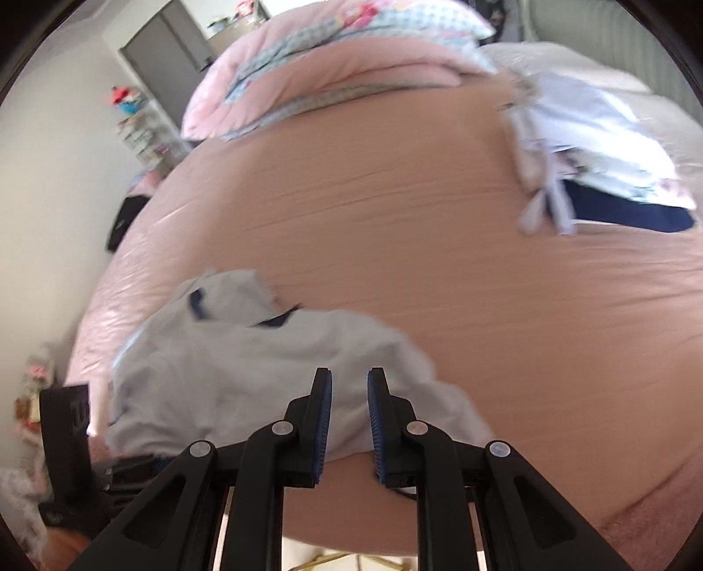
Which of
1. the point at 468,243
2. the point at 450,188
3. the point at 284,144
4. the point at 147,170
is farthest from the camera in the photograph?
the point at 147,170

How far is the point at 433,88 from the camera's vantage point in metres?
0.492

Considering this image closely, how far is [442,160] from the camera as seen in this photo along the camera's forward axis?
0.304 meters

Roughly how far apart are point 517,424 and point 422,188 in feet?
0.839

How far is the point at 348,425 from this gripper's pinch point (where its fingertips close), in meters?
0.056

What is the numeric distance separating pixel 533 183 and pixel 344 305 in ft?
0.787

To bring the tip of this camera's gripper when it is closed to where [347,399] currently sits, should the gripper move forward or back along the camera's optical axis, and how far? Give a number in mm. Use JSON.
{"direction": "forward", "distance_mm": 41}

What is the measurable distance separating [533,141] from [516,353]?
0.216 metres

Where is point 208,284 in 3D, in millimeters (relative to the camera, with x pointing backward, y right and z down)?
(-258, -151, -24)

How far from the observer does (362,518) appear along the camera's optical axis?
135mm

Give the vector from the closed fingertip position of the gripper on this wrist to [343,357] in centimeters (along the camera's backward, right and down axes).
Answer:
(-3.9, -0.6, -0.5)

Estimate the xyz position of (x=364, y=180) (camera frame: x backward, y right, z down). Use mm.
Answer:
(-321, 17, -162)

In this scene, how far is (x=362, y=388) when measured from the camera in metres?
0.169

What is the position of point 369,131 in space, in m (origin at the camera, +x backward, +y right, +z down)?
(-0.409, 0.032, -0.312)

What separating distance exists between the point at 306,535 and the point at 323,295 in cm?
19.8

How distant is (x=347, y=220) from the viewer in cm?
28.6

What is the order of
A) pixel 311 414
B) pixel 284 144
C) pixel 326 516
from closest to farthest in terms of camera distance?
pixel 311 414 → pixel 326 516 → pixel 284 144

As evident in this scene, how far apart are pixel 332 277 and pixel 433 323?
0.103 m

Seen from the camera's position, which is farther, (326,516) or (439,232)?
(439,232)

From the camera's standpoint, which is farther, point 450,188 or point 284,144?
point 284,144

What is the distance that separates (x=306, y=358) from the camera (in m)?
0.174

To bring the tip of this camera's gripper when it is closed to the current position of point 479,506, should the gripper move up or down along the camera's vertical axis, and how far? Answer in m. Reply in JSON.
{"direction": "down", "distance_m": 0.022}

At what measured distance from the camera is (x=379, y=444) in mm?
74

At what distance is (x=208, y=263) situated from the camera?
13.02 inches

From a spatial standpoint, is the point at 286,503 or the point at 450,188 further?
the point at 450,188

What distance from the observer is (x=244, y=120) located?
637mm

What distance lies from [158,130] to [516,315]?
115.45 inches
